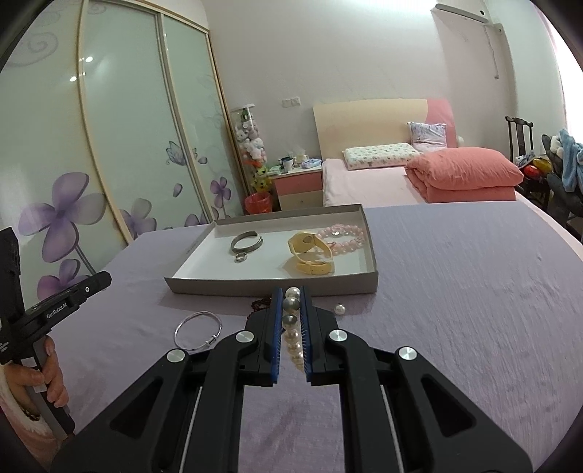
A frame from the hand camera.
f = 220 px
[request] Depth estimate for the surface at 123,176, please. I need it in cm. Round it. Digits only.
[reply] 93
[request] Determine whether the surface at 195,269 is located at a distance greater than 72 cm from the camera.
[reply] no
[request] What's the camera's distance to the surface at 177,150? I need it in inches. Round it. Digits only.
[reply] 55
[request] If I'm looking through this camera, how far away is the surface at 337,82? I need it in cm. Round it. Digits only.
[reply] 181
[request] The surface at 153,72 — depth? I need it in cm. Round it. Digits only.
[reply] 103
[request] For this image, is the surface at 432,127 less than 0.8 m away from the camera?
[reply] no
